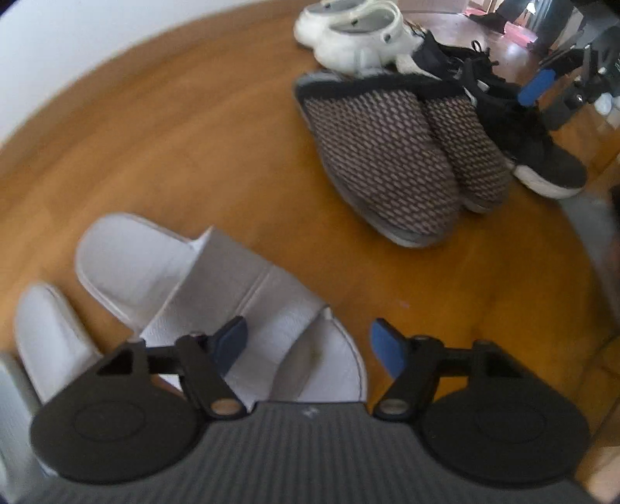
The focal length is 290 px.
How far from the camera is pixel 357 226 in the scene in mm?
242

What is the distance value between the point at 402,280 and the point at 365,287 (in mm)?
34

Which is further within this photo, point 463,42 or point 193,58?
point 463,42

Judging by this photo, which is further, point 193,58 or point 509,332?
point 193,58

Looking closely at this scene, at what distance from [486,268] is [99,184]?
1.347 feet

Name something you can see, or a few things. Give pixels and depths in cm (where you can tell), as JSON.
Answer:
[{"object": "white slide", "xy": [217, 286]}, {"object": "wooden floor", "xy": [193, 128], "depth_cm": 27.4}]

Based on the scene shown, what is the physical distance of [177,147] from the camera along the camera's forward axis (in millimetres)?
257

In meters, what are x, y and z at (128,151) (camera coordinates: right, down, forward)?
(-0.207, -0.108, 0.256)

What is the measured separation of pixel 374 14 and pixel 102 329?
0.563 meters

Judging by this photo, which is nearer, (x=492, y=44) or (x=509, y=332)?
(x=509, y=332)

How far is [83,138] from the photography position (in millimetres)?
272

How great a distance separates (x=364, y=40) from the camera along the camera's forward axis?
13.18 inches

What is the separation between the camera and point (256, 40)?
41.4 centimetres

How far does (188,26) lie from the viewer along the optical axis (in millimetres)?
379

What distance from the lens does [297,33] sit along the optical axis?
1.239 ft

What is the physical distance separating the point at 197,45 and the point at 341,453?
585 mm

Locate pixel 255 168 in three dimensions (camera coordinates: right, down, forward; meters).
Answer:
(-0.052, -0.074, 0.254)

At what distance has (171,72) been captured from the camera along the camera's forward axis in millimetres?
347
